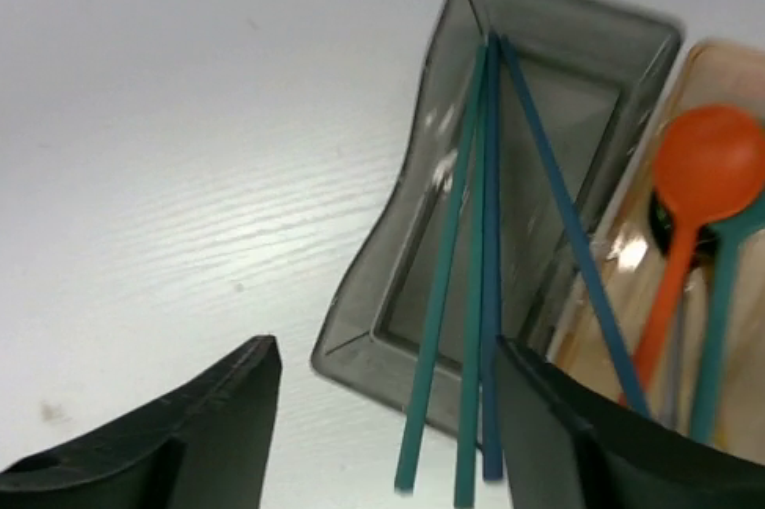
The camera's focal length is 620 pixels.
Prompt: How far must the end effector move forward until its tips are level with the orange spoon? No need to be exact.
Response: ~99 mm.

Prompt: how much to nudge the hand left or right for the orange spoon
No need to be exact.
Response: 122 mm to the right.

